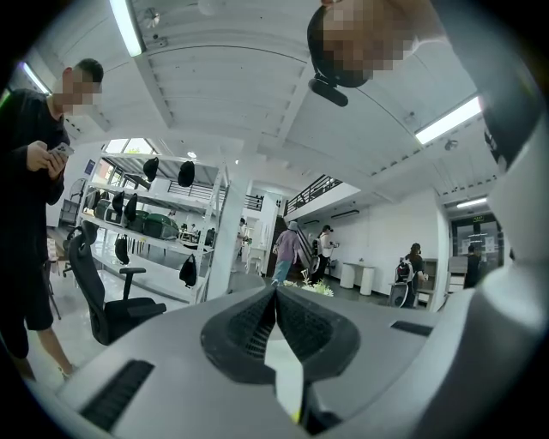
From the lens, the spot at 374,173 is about 82.0 in away.
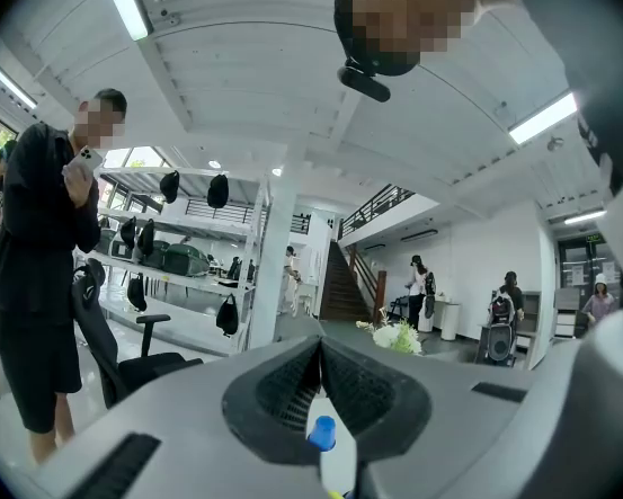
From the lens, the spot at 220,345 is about 39.6 in away.
